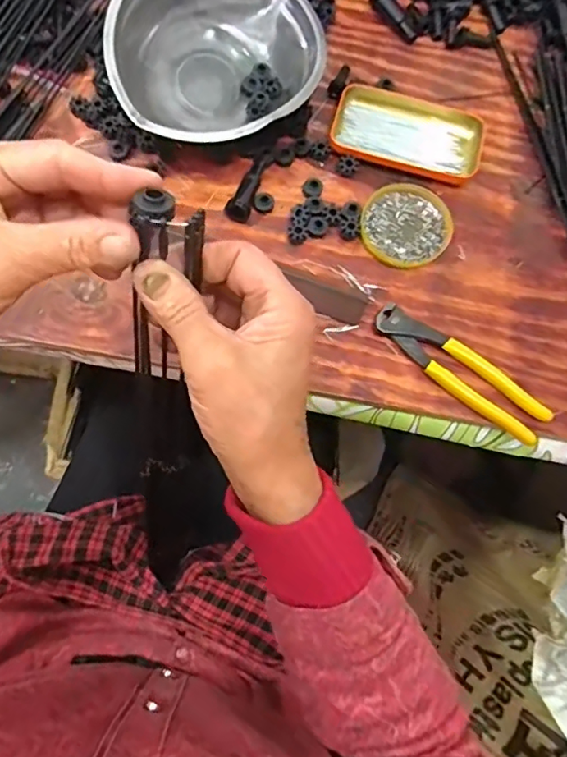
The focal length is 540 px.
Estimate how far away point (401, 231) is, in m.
0.515
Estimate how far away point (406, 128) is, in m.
0.524
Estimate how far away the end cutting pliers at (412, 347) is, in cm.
46.4
